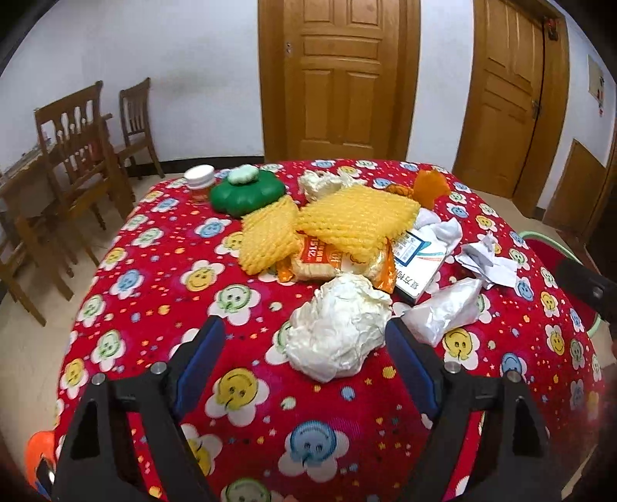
Input: Tell me the distance from the camera to the spot at 130,207. Give it in mm. Digits only.
Output: 1160
Input: From the camera, how far is the spot at 295,179 (mm)? Digits only.
Output: 329
Input: Next, the distance between the spot at 481,267 and the spot at 295,179. Give it in mm. Digits only.
Output: 263
Input: Looking at this photo, what's the depth of the spot at 296,172 (mm)? Digits only.
Output: 347
Input: Please tell me whether the spot at 481,267 or the spot at 442,120 is farther from the camera.
Output: spot at 442,120
